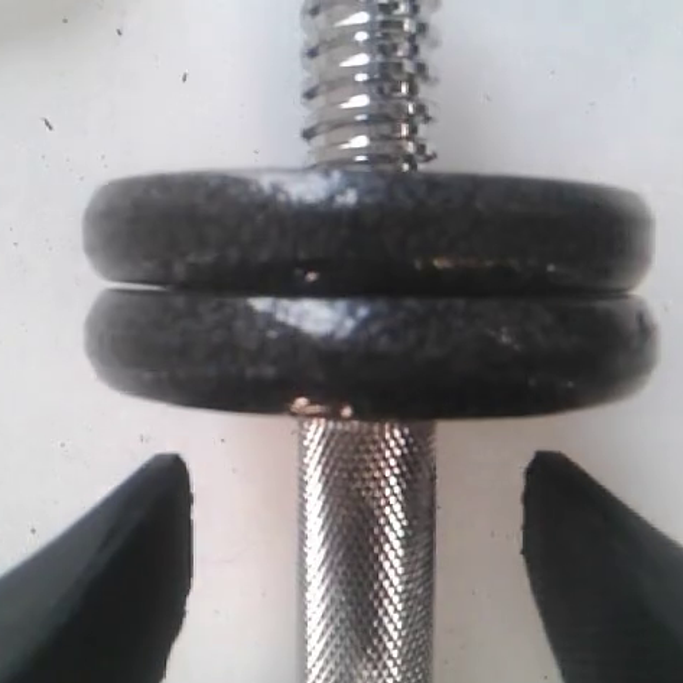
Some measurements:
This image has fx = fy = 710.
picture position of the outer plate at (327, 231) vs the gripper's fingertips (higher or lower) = higher
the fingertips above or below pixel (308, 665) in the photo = above
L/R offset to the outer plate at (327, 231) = left: 0.4 cm
